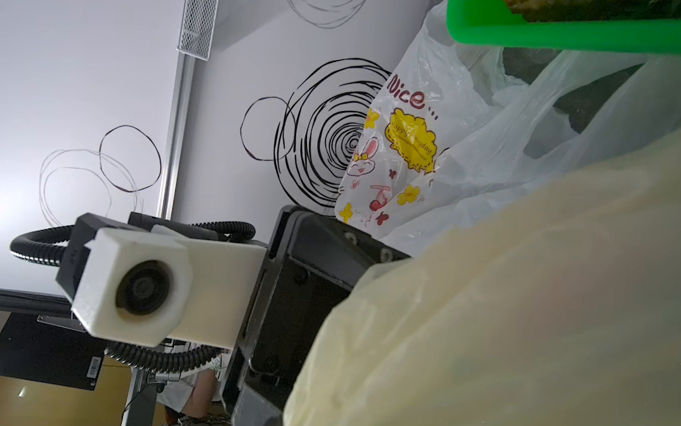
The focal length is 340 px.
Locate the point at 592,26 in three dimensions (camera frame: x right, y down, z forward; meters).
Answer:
(0.160, -0.111, 0.259)

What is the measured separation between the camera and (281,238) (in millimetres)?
164

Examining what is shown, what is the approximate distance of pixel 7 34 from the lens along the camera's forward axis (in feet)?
1.613

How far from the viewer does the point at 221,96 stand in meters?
0.637

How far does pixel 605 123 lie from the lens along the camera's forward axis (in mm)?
292

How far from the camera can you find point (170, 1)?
557 mm

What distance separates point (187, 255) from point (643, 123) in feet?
1.029

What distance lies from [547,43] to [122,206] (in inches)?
27.50

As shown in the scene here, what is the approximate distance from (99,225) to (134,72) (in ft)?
1.938

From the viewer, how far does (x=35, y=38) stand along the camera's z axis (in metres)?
0.506

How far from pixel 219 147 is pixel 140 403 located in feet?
2.176

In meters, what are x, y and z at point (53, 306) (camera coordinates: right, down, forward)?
(-0.623, 0.188, 0.626)

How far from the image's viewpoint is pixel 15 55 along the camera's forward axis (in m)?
0.503

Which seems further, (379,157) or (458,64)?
(379,157)

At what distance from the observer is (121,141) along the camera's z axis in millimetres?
597

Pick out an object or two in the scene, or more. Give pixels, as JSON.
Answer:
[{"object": "yellow bag", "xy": [541, 357]}]

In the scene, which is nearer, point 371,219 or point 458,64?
point 458,64

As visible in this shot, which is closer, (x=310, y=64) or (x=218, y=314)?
(x=218, y=314)
